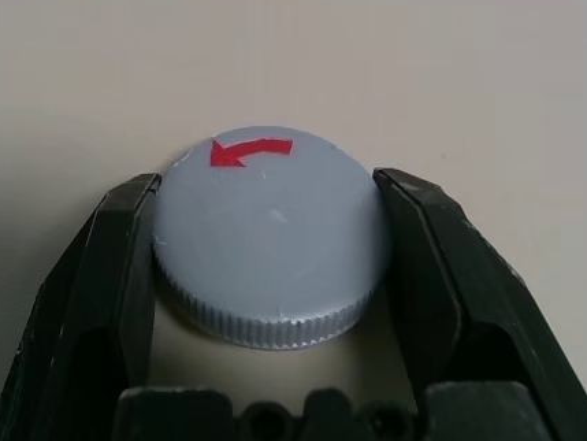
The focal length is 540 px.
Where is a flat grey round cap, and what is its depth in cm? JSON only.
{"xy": [267, 233], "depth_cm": 11.1}
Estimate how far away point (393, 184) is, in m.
0.11
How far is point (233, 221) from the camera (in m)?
0.11
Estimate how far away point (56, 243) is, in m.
0.14
